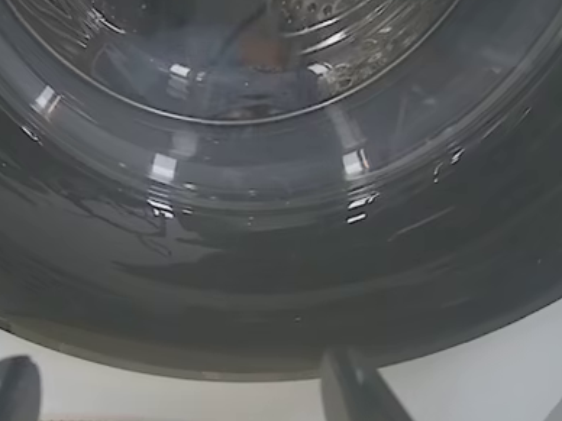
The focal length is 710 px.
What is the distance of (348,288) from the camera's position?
35.9cm

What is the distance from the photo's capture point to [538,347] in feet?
1.541

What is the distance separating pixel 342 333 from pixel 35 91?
0.194 metres

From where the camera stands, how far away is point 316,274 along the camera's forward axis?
14.21 inches

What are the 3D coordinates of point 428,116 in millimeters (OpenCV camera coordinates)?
(71, -45, 361)

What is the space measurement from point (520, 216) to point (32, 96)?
0.791 ft

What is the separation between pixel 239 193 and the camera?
0.367m

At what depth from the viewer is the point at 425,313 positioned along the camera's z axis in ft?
1.188

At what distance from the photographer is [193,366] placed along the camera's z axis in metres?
0.385

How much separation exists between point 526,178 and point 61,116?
22.4cm

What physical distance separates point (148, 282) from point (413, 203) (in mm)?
140

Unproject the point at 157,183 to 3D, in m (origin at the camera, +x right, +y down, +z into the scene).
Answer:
(-0.063, -0.013, 0.357)

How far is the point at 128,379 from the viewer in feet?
1.430

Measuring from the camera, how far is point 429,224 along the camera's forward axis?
0.362 m

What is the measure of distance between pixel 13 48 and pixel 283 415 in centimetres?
29.4

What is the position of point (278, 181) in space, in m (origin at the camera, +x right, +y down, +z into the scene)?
(-0.002, -0.014, 0.371)

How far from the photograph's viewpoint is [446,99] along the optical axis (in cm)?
35.6
